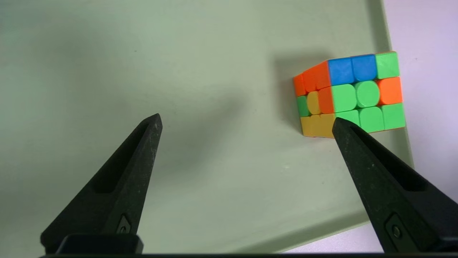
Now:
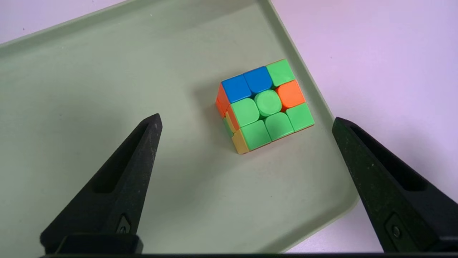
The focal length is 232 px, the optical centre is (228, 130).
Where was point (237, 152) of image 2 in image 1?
[302, 133]
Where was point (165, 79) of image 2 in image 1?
[249, 41]
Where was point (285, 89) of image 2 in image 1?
[387, 84]
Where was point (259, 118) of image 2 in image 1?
[355, 108]
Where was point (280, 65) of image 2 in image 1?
[390, 57]
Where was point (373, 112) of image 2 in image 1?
[440, 126]
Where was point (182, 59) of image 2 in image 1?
[270, 23]
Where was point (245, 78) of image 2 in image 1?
[351, 62]
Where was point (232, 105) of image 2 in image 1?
[332, 88]
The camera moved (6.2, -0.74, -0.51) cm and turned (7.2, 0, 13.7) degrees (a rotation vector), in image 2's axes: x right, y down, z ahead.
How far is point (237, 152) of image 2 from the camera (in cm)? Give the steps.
Same point in image 1: (302, 133)
Lens distortion: small
With the camera's turn undone = (302, 133) rotated by (-7.2, 0, -13.7) degrees = (304, 144)
Shift in x = 304 - 237 = 67 px
Pixels from centre = 304 - 228 = 76 px
Depth = (focal length × move right - pixels from centre × move ahead) / shift = (232 × 6.2 - 76 × (-0.51)) / 67 = (1438.4 - (-38.76)) / 67 = 1477.16 / 67 = 22.0 cm
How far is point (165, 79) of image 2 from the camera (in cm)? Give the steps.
Same point in image 1: (249, 41)
Lens distortion: small
With the camera's turn undone = (249, 41) rotated by (-7.2, 0, -13.7) degrees = (231, 71)
Shift in x = 231 - 165 = 66 px
Pixels from centre = 231 - 228 = 3 px
Depth = (focal length × move right - pixels from centre × move ahead) / shift = (232 × 6.2 - 3 × (-0.51)) / 66 = (1438.4 - (-1.53)) / 66 = 1439.93 / 66 = 21.8 cm
